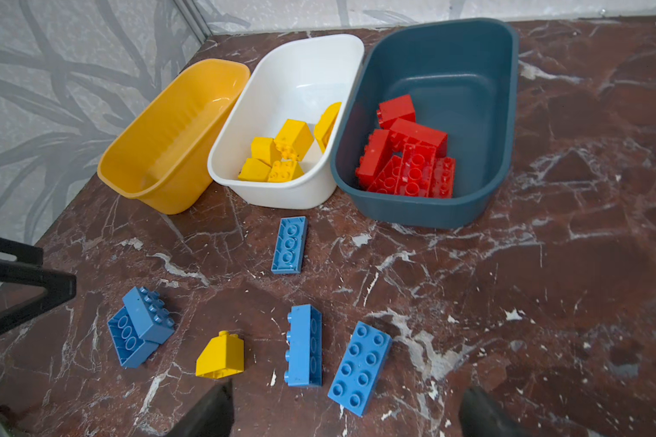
(1) Measuring horizontal pixel position from the image's left edge, is the studs-up blue brick seen at [363, 362] nearer to that edge than the blue lego seen at [150, 319]?
Solution: no
(2) Tapping the studs-up blue brick seen at [363, 362] on its left side as the camera sees it: will that move the studs-up blue brick seen at [363, 362] away from the blue lego seen at [150, 319]?
Solution: yes
